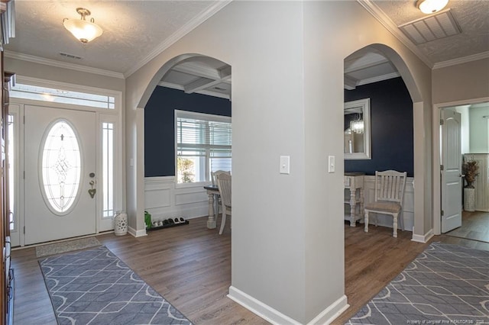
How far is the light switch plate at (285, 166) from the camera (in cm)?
189.9
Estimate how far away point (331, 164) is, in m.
2.036
